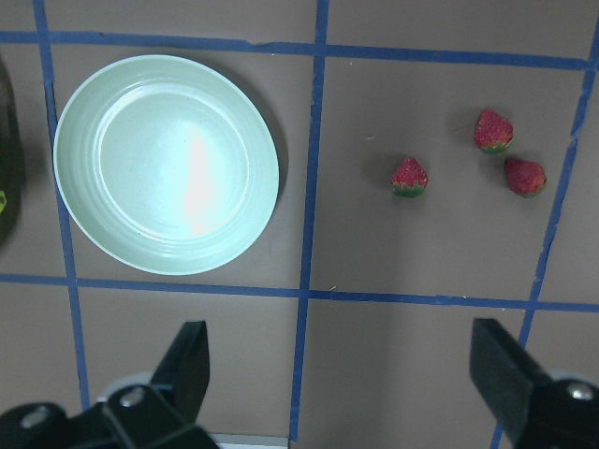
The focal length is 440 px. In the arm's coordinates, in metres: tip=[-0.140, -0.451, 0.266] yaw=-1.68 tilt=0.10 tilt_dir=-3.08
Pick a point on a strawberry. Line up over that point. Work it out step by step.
Strawberry: pixel (493, 131)
Spot straight below the gripper: (320, 179)
Error right in the image ≈ 0.148 m
Error up in the image ≈ 0.045 m
Image right, in the arm's axes = (cos(yaw), sin(yaw)) = (cos(-1.68), sin(-1.68)) = (-0.109, -0.994)
Image up, in the arm's axes = (-sin(yaw), cos(yaw)) = (0.994, -0.109)
Move = error right × image right + error up × image up = 0.148 × (-0.109, -0.994) + 0.045 × (0.994, -0.109) = (0.029, -0.152) m
New position = tip + move = (-0.140, -0.451) + (0.029, -0.152) = (-0.111, -0.603) m
Length of the move = √(0.029² + (-0.152)²) = 0.155 m
Lined up to begin with (within 0.02 m)? 0.155 ≥ 0.02, so no
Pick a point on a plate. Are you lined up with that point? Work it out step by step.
Plate: pixel (167, 167)
Spot straight below the gripper: (320, 179)
Error right in the image ≈ -0.142 m
Error up in the image ≈ 0.015 m
Image right, in the arm's axes = (cos(yaw), sin(yaw)) = (cos(-1.68), sin(-1.68)) = (-0.109, -0.994)
Image up, in the arm's axes = (-sin(yaw), cos(yaw)) = (0.994, -0.109)
Move = error right × image right + error up × image up = -0.142 × (-0.109, -0.994) + 0.015 × (0.994, -0.109) = (0.030, 0.140) m
New position = tip + move = (-0.140, -0.451) + (0.030, 0.140) = (-0.110, -0.311) m
Length of the move = √(0.030² + 0.140²) = 0.143 m
Lined up (within 0.02 m)? 0.143 ≥ 0.02, so no
